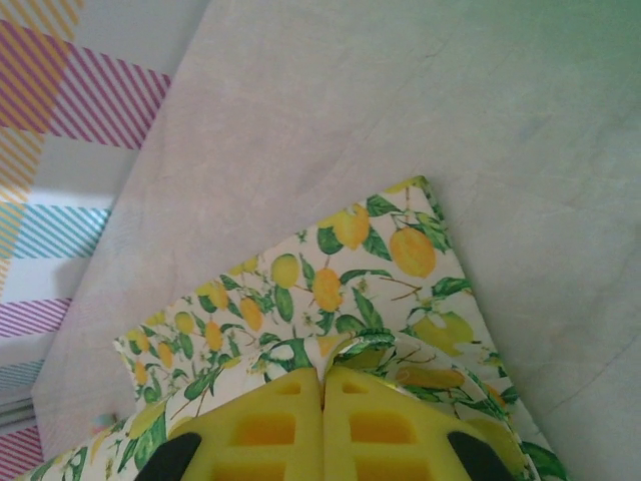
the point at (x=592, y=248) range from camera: 14.5 centimeters
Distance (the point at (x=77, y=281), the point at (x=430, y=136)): 49.2 centimeters
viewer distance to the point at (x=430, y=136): 18.7 centimeters
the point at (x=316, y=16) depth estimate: 23.3 centimeters
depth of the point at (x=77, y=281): 50.4 centimeters
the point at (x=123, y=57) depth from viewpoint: 31.6 centimeters
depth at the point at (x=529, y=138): 15.9 centimeters
